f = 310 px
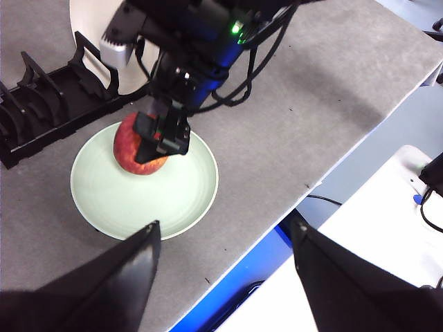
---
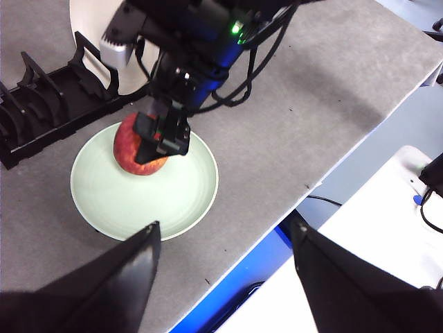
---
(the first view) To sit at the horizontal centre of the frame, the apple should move right.
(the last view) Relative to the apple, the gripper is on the right.
